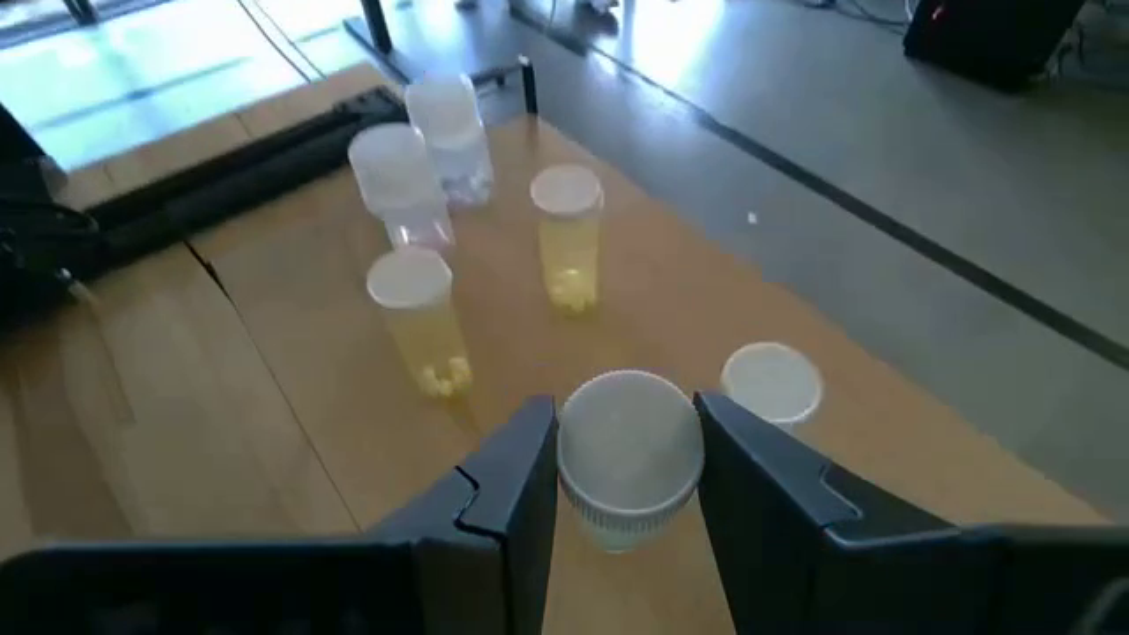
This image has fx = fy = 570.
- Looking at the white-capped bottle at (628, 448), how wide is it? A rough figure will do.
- 3 cm
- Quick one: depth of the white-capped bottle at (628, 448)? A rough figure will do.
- 10 cm
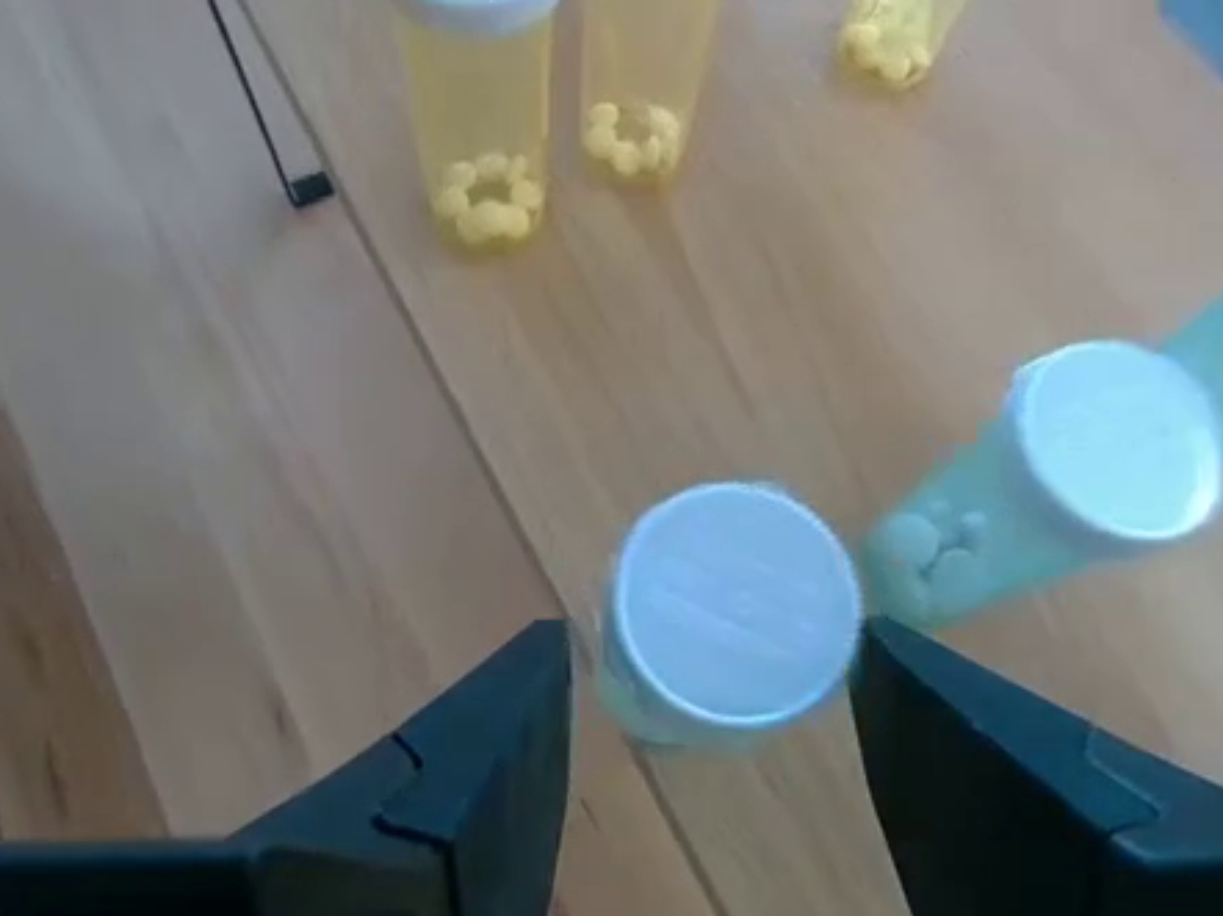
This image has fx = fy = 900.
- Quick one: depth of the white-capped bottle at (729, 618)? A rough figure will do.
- 9 cm
